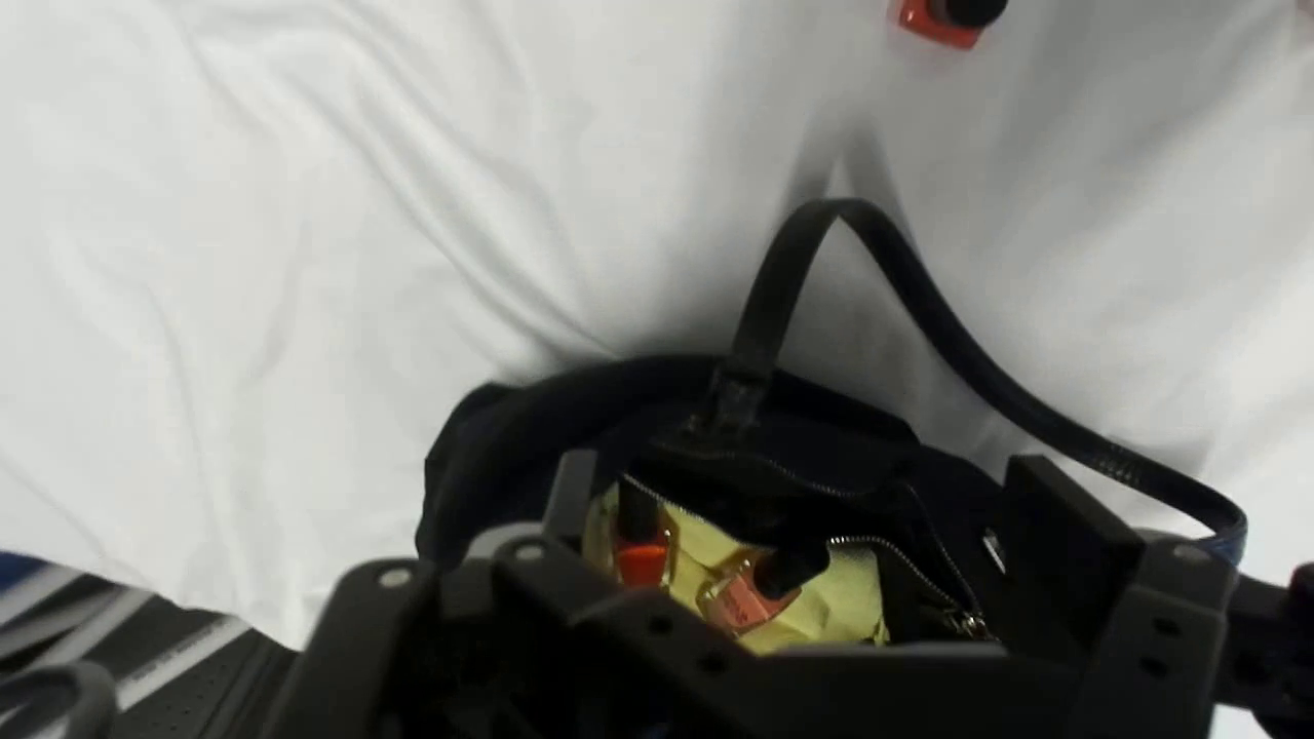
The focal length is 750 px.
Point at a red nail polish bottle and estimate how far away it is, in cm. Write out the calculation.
Pixel: (750, 593)
Endpoints: (745, 556), (783, 609)
Apparent size = √((783 - 745)² + (609 - 556)²) = 65 px
Actual size ≈ 2.9 cm
Distance = focal length · actual size / apparent size = 750 · 2.9 / 65 = 33.5 cm
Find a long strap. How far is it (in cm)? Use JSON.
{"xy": [741, 381], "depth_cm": 24.7}
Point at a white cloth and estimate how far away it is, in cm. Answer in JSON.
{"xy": [362, 203], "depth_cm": 35.4}
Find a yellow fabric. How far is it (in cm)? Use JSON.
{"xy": [833, 614], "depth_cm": 38.3}
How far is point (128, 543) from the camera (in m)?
0.483
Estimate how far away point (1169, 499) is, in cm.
33.6
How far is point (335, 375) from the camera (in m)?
0.403
